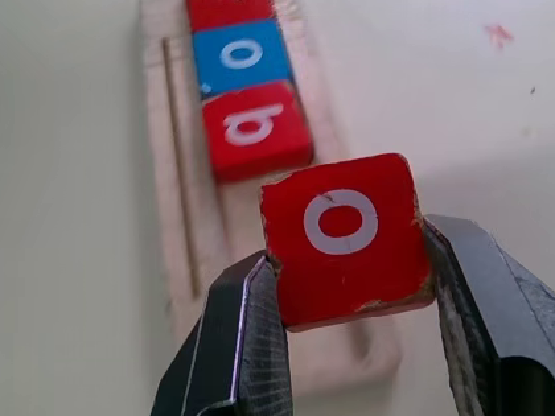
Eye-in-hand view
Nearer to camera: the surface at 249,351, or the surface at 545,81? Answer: surface at 249,351
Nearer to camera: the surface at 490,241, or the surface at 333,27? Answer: surface at 490,241
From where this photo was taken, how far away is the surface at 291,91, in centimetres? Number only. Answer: 17.4
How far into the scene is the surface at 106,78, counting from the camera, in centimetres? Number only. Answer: 18.4
